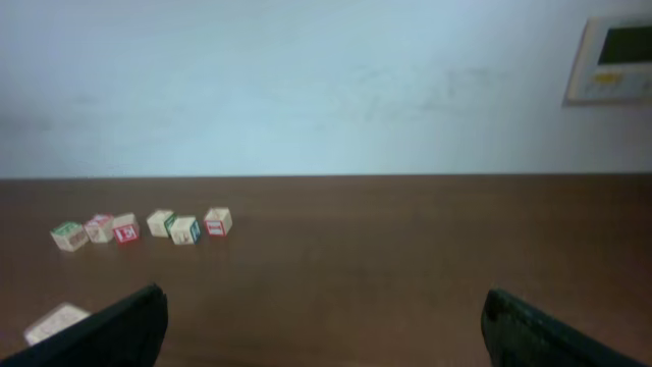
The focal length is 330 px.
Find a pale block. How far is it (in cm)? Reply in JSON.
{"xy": [68, 234], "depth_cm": 49.5}
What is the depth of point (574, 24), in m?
0.488
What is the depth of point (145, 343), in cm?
8.4
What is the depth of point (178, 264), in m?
0.465
